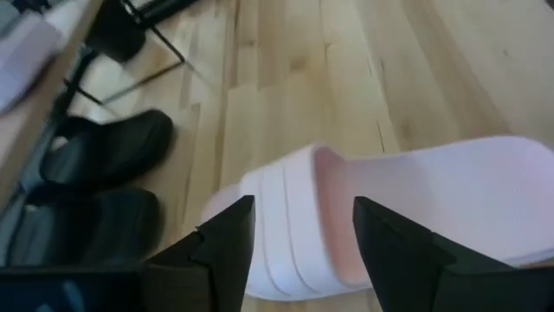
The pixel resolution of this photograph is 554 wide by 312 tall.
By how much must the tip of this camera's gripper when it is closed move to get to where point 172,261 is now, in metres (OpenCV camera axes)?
(-0.032, 0.002, -0.051)

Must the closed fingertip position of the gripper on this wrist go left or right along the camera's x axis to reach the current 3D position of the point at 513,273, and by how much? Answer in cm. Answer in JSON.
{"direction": "right", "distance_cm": 2.5}

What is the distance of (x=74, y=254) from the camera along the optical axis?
0.999 feet

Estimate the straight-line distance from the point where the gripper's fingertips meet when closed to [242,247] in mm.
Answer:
34

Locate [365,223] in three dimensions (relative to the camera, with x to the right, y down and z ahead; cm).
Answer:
(2.8, 2.1, 9.2)

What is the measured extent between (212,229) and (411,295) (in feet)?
0.173

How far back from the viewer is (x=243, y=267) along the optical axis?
86 millimetres

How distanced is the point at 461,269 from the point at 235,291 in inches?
2.18

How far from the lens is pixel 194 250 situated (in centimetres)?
6.4

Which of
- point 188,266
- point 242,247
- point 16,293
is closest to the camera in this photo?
point 16,293

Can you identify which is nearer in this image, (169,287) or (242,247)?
(169,287)

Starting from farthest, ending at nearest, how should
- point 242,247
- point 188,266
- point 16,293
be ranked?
1. point 242,247
2. point 188,266
3. point 16,293

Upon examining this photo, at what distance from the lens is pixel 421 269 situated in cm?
6.3

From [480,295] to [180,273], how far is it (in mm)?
51

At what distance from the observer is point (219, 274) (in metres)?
0.064

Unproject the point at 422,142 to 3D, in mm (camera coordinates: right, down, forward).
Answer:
(126, -14, 245)

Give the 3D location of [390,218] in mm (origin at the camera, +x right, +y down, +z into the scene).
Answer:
(33, 18, 83)

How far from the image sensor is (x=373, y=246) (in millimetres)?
87

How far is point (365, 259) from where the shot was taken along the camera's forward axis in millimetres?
92

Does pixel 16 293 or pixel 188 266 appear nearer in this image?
pixel 16 293

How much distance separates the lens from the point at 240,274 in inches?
3.22

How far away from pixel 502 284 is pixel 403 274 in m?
0.029

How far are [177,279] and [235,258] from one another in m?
0.034

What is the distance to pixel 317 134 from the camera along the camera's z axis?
29.3 cm

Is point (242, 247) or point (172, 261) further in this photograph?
point (242, 247)
